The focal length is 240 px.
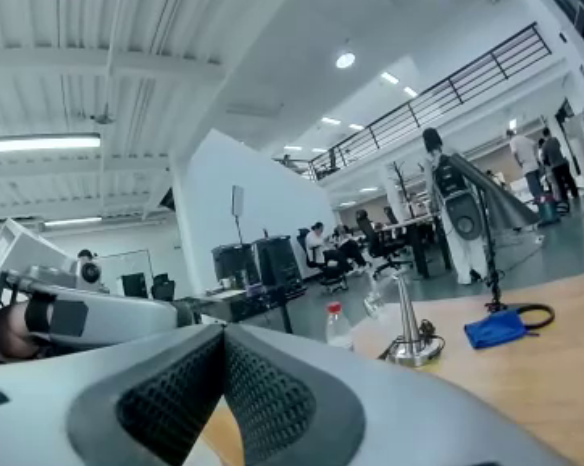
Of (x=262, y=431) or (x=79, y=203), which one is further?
(x=79, y=203)

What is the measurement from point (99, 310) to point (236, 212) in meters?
3.345

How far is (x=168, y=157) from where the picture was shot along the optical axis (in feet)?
10.919

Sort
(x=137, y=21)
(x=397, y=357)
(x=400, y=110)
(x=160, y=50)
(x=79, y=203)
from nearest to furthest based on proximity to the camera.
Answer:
(x=397, y=357)
(x=137, y=21)
(x=160, y=50)
(x=79, y=203)
(x=400, y=110)

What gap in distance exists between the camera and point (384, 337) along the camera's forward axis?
2.724 feet

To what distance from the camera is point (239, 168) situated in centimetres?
405.1

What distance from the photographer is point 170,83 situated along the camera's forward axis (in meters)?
1.954

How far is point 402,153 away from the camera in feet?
18.186

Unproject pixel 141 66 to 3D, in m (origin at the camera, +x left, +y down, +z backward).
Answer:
(1.150, -1.347, -1.446)

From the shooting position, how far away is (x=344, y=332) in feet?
1.978

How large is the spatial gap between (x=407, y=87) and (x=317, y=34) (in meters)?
3.408

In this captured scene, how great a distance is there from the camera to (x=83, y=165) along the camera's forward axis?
2598 mm

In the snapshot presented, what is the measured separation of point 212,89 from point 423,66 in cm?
534.4

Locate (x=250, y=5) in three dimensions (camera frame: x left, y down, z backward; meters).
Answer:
(0.220, -1.756, -1.430)

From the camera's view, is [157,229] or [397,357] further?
[157,229]

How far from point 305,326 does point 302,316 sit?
330 millimetres

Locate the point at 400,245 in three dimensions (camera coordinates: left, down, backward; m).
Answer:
(-1.651, 0.206, -3.722)

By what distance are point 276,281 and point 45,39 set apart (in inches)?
155.78

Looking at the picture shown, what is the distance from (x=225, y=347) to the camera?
10.0 cm

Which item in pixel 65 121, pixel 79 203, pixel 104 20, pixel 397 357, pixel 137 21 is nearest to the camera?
pixel 397 357

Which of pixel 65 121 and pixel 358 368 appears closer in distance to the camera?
pixel 358 368

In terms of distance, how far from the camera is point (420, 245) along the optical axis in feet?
10.816

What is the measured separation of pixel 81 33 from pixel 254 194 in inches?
132.92
